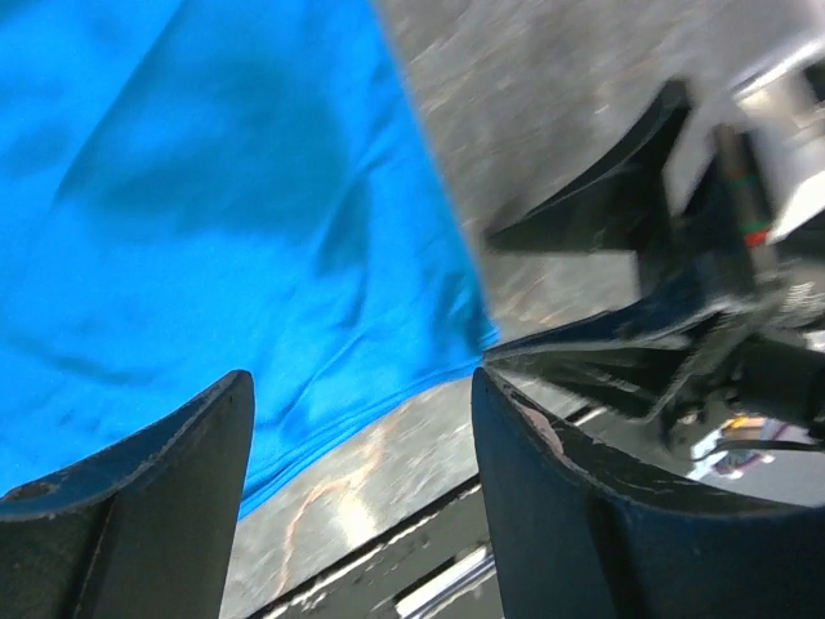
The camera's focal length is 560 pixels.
### In the direction the fingers point, how far is the bright blue wrinkly cloth napkin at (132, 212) ahead of the jaws?
0.099 metres

### Is the bright blue wrinkly cloth napkin left or right of the gripper, and by how much?
0.095 metres left

